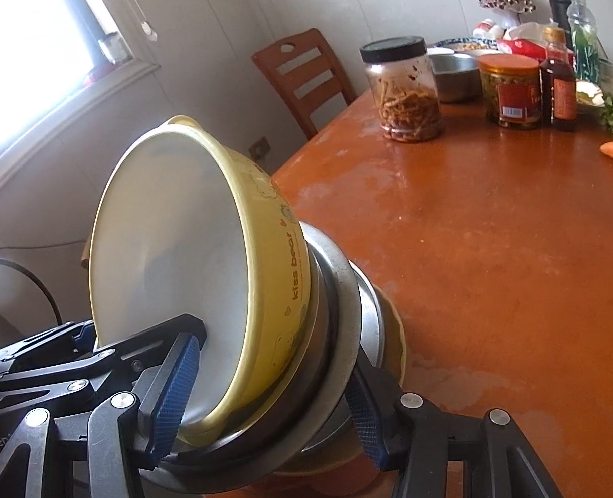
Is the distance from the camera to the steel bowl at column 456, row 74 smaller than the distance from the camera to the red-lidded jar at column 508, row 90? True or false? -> False.
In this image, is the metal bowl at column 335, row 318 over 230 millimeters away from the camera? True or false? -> False.
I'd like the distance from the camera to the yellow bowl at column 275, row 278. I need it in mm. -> 81 millimeters.
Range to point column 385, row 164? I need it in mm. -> 379 millimeters.
